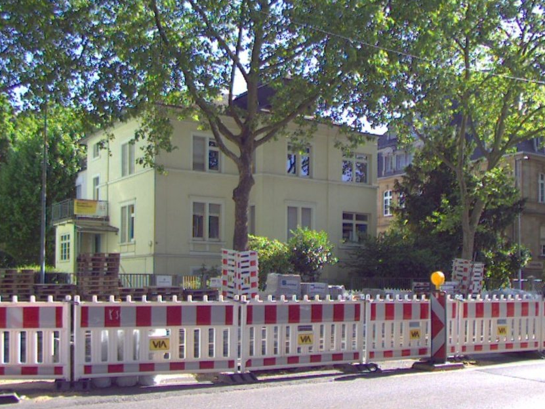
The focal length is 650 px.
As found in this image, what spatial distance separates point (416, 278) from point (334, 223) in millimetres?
8621

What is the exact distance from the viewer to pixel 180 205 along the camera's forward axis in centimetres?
3393

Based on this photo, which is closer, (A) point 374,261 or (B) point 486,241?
(A) point 374,261

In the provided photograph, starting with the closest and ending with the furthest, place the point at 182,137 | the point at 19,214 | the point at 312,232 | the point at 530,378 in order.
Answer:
the point at 530,378
the point at 312,232
the point at 182,137
the point at 19,214

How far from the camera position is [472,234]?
127 feet

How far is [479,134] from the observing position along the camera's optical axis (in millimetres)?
37503

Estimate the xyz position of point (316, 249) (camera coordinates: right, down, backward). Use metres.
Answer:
(2.04, 2.07, -31.18)

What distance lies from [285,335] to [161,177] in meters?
15.4

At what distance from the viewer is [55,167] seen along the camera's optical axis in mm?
50585

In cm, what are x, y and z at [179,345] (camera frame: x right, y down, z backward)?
(-242, 352, -1639)

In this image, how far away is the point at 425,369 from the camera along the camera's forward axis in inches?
378

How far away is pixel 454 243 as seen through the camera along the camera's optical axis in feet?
129

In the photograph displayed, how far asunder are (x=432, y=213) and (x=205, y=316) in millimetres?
25442

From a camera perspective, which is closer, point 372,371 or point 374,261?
point 372,371

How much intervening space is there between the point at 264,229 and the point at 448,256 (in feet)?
38.8

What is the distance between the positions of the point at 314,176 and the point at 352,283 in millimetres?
6960

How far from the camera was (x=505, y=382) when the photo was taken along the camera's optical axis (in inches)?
340

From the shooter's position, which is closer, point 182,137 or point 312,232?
point 312,232

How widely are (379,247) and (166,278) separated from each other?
552 inches

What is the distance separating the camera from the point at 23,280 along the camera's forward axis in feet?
64.8

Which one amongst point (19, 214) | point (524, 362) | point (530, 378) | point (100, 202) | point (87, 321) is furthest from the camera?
point (19, 214)

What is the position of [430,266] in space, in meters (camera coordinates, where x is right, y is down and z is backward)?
(8.73, 3.34, -36.70)

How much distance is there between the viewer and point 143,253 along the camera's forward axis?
33412mm
